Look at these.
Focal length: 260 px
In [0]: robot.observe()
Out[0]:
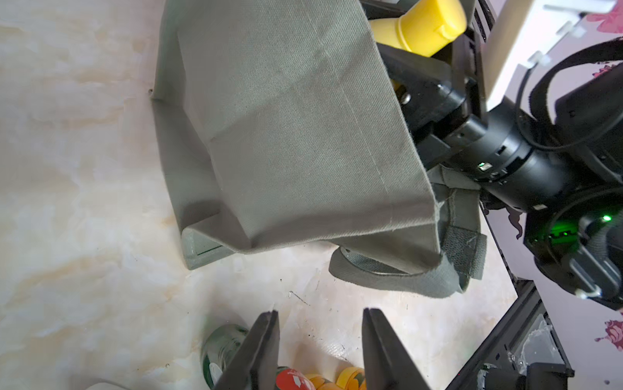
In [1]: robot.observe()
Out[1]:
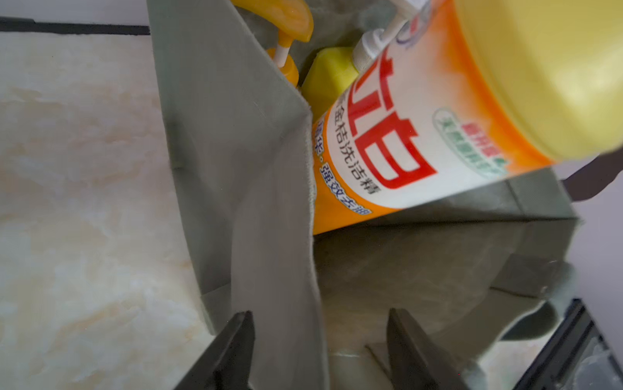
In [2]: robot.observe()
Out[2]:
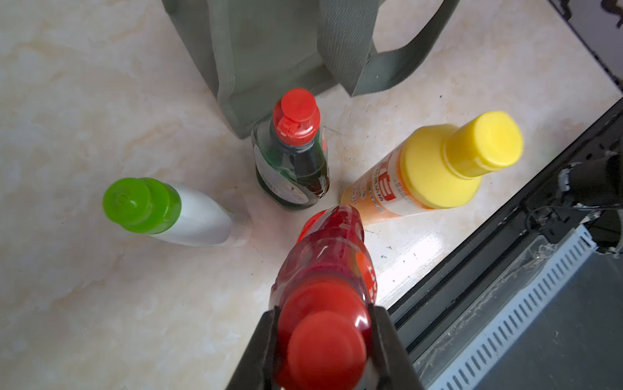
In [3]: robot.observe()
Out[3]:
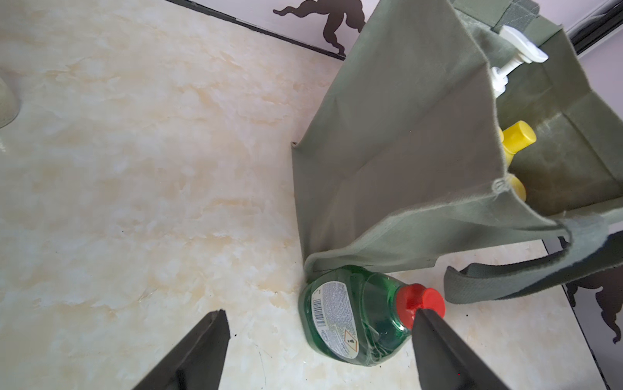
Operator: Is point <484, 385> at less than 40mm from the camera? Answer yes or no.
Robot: No
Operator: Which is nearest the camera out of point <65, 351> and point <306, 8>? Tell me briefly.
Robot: Point <65, 351> is nearer.
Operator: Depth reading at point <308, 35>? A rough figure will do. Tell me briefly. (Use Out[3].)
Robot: 580mm or so.
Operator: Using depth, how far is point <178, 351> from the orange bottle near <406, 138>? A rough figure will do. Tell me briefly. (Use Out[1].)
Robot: Estimated: 323mm.
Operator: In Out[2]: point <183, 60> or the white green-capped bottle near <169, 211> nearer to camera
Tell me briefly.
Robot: The white green-capped bottle near <169, 211> is nearer the lens.
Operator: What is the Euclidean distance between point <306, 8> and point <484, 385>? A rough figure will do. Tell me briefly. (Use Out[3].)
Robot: About 625mm apart.
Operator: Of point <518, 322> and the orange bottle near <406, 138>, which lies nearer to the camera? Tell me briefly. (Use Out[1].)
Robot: The orange bottle near <406, 138>, I think.
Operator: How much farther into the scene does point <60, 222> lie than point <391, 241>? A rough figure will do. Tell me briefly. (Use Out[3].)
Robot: by 55mm
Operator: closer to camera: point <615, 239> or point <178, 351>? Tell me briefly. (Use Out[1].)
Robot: I'd say point <178, 351>.
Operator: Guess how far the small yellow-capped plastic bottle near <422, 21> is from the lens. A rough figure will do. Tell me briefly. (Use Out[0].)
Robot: Close to 135mm.
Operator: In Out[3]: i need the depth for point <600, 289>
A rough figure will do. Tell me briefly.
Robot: That's 595mm.
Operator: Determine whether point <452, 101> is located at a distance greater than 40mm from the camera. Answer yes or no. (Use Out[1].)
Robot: Yes
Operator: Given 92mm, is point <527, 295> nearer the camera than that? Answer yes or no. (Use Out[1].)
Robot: No
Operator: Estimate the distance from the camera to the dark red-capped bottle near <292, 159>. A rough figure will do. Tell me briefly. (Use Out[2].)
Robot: Close to 181mm.
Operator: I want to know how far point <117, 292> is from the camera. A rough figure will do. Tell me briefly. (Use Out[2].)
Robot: I'd say 302mm.
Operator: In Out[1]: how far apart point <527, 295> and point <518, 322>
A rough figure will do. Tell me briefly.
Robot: 16mm
